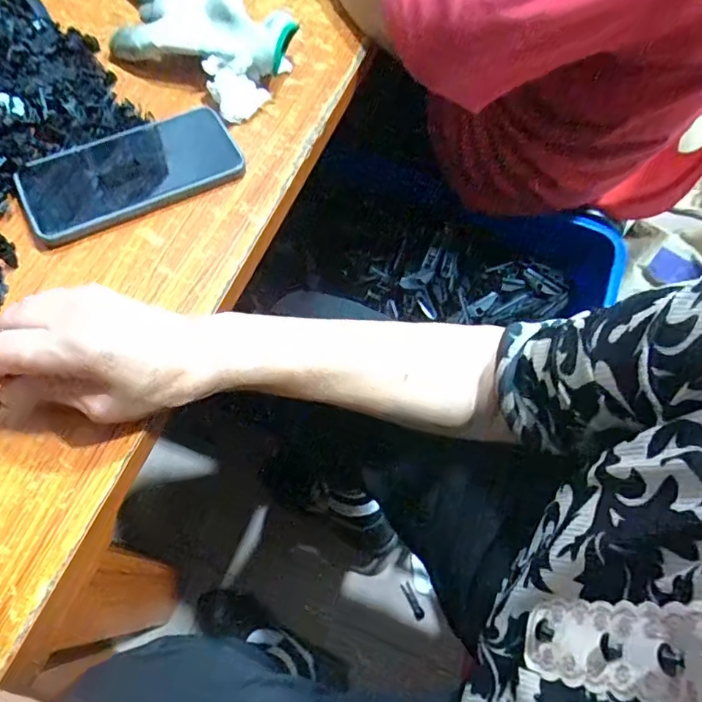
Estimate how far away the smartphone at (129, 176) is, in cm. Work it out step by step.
Edge pixels: (23, 210), (233, 140)
Physical span parallel to the image plane ≈ 17.1 cm
Apparent span = √((233 - 23)² + (210 - 140)²) = 221 px
Focal length ≈ 520 px
Distance = focal length · physical span / apparent span = 520 · 17.1 / 221 = 40.2 cm
